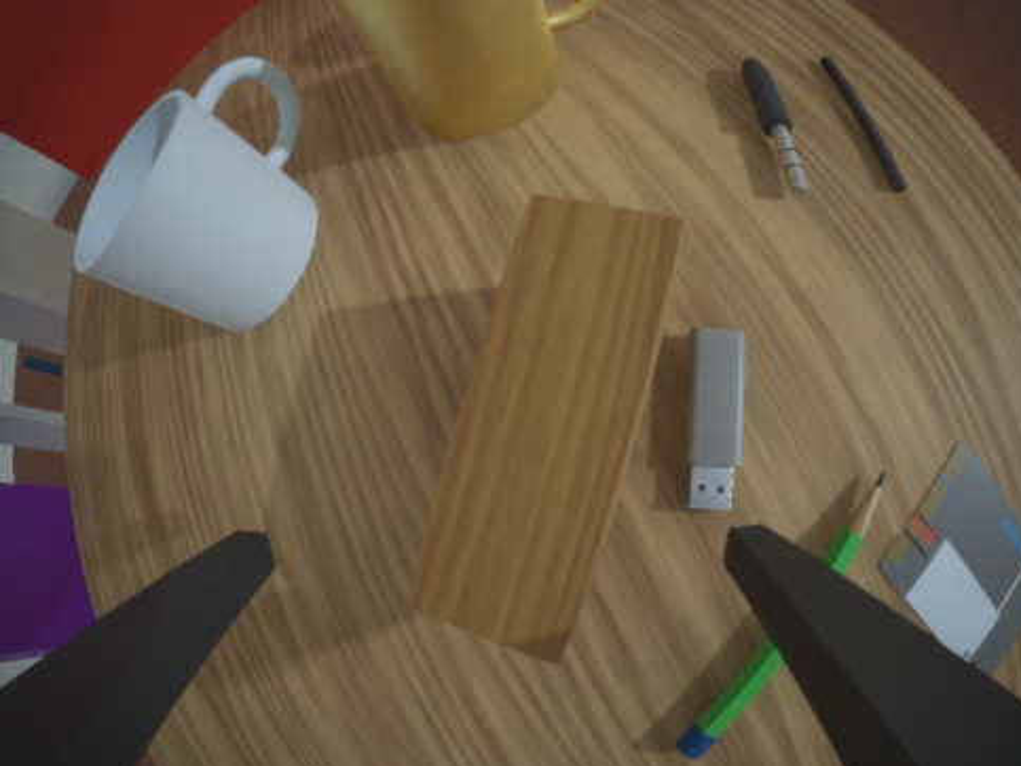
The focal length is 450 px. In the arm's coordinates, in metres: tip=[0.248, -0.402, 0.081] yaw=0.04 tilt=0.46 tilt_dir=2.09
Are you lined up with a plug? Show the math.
Plug: at (774, 119)
Spot straight below the gripper: (536, 531)
Error right in the picture ≈ 0.093 m
Error up in the picture ≈ 0.133 m
Picture right, in the arm's axes = (cos(yaw), sin(yaw)) = (cos(0.04), sin(0.04)) = (0.999, 0.040)
Picture up, in the arm's axes = (-sin(yaw), cos(yaw)) = (-0.040, 0.999)
Move = error right · picture right + error up · picture up = 0.093 · (0.999, 0.040) + 0.133 · (-0.040, 0.999) = (0.088, 0.137) m
New position = tip + move = (0.248, -0.402) + (0.088, 0.137) = (0.336, -0.265) m
Length of the move = √(0.088² + 0.137²) = 0.163 m
Lined up (within 0.02 m)? 0.163 ≥ 0.02, so no
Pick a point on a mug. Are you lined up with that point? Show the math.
Mug: at (201, 208)
Spot straight below the gripper: (536, 531)
Error right in the picture ≈ -0.099 m
Error up in the picture ≈ 0.103 m
Picture right, in the arm's axes = (cos(yaw), sin(yaw)) = (cos(0.04), sin(0.04)) = (0.999, 0.040)
Picture up, in the arm's axes = (-sin(yaw), cos(yaw)) = (-0.040, 0.999)
Move = error right · picture right + error up · picture up = -0.099 · (0.999, 0.040) + 0.103 · (-0.040, 0.999) = (-0.103, 0.099) m
New position = tip + move = (0.248, -0.402) + (-0.103, 0.099) = (0.145, -0.303) m
Length of the move = √((-0.103)² + 0.099²) = 0.143 m
Lined up (within 0.02 m)? 0.143 ≥ 0.02, so no
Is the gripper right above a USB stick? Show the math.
USB stick: at (713, 415)
Spot straight below the gripper: (536, 531)
Error right in the picture ≈ 0.052 m
Error up in the picture ≈ 0.031 m
Picture right, in the arm's axes = (cos(yaw), sin(yaw)) = (cos(0.04), sin(0.04)) = (0.999, 0.040)
Picture up, in the arm's axes = (-sin(yaw), cos(yaw)) = (-0.040, 0.999)
Move = error right · picture right + error up · picture up = 0.052 · (0.999, 0.040) + 0.031 · (-0.040, 0.999) = (0.051, 0.033) m
New position = tip + move = (0.248, -0.402) + (0.051, 0.033) = (0.299, -0.369) m
Length of the move = √(0.051² + 0.033²) = 0.061 m
Lined up (within 0.02 m)? 0.061 ≥ 0.02, so no
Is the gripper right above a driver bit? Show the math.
Driver bit: at (865, 125)
Spot straight below the gripper: (536, 531)
Error right in the picture ≈ 0.139 m
Error up in the picture ≈ 0.141 m
Picture right, in the arm's axes = (cos(yaw), sin(yaw)) = (cos(0.04), sin(0.04)) = (0.999, 0.040)
Picture up, in the arm's axes = (-sin(yaw), cos(yaw)) = (-0.040, 0.999)
Move = error right · picture right + error up · picture up = 0.139 · (0.999, 0.040) + 0.141 · (-0.040, 0.999) = (0.133, 0.146) m
New position = tip + move = (0.248, -0.402) + (0.133, 0.146) = (0.381, -0.256) m
Length of the move = √(0.133² + 0.146²) = 0.197 m
Lined up (within 0.02 m)? 0.197 ≥ 0.02, so no
